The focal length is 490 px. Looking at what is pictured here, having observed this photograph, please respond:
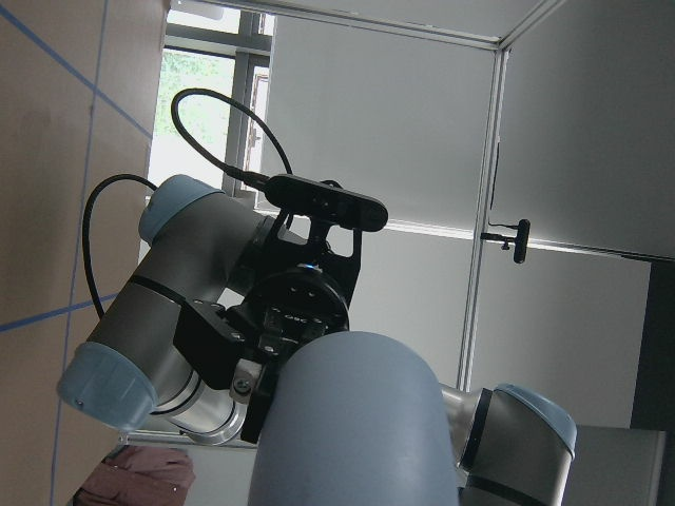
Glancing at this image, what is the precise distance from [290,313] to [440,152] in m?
2.288

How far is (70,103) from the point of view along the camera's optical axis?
79.1cm

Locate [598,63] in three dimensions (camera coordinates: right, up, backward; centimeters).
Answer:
(139.2, 102.2, -260.3)

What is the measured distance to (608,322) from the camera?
2645mm

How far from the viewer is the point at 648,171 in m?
2.671

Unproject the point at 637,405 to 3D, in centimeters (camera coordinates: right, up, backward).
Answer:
(165.4, -82.9, -269.0)

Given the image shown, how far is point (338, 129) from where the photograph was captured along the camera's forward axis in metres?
2.387

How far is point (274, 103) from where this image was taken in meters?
2.350

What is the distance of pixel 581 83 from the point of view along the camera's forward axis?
8.513 ft

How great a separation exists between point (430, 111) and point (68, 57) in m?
1.929

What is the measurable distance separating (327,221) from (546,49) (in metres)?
2.692

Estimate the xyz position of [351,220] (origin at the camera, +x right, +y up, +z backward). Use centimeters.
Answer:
(1.0, 2.4, -33.6)

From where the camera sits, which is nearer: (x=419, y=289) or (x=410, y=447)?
(x=410, y=447)

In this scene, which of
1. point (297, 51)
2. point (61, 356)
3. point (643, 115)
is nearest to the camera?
point (61, 356)

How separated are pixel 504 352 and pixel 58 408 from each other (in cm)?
220.3

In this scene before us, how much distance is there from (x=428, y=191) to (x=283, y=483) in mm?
2391

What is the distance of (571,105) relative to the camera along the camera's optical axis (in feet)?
8.506

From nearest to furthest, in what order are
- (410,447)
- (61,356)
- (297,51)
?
(410,447)
(61,356)
(297,51)

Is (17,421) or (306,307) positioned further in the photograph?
(17,421)

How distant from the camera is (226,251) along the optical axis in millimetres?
437

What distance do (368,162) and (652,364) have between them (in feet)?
6.294

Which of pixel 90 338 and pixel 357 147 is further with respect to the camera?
pixel 357 147

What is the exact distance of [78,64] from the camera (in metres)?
0.802
